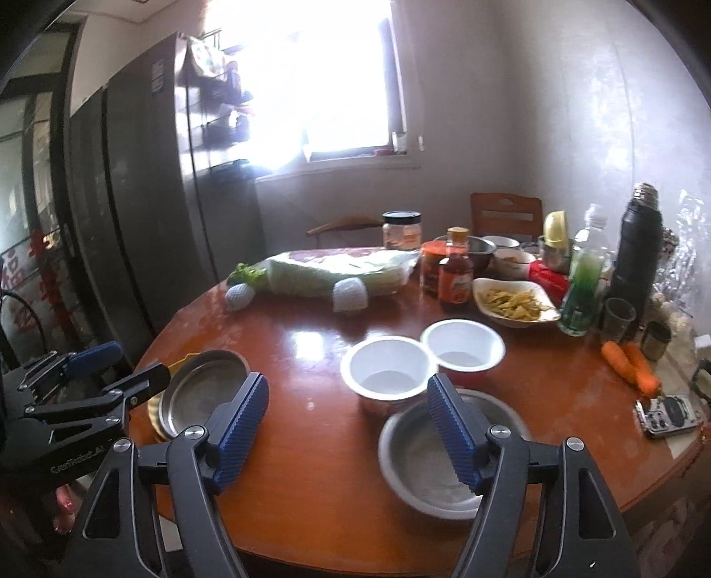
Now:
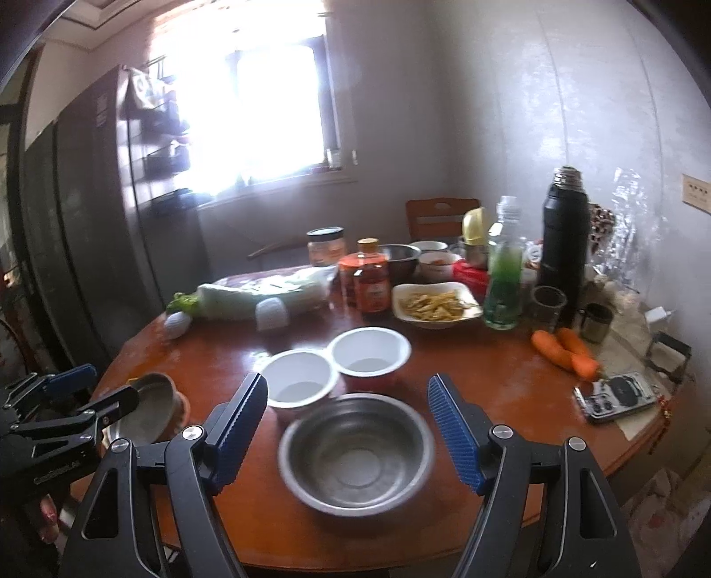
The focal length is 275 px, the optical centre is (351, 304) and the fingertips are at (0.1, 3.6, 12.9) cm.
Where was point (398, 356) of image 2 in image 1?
[492, 353]
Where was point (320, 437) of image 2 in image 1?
[415, 432]
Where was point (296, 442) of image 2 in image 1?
[395, 435]
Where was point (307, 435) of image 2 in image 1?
[405, 429]
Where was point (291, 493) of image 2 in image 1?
[389, 491]
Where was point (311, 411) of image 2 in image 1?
[412, 403]
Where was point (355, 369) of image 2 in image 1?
[452, 363]
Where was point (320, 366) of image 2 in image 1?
[415, 356]
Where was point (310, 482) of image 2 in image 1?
[404, 480]
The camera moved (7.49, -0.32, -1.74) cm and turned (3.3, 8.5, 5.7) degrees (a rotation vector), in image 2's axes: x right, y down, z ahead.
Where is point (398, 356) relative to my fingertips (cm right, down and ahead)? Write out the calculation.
In image 1: (492, 353)
Lens distortion: too large to triangulate
Depth by eye: about 36.4 cm
Right of the camera: about 6.4 cm
Down from the camera: about 7.1 cm
From the fingertips = (right, down, depth) - fingertips = (6.4, 7.1, 36.4) - (0.1, 3.6, 12.9) = (6.3, 3.5, 23.5) cm
If I closed now, would that point be between the fingertips? no
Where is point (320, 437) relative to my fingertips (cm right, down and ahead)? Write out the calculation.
In image 1: (415, 432)
Lens distortion: too large to triangulate
Depth by eye: about 27.1 cm
Right of the camera: about -3.4 cm
Down from the camera: about 14.4 cm
From the fingertips = (right, down, depth) - fingertips = (-3.4, 14.4, 27.1) - (0.1, 3.6, 12.9) = (-3.5, 10.8, 14.2) cm
If I closed now, would that point be between the fingertips? no
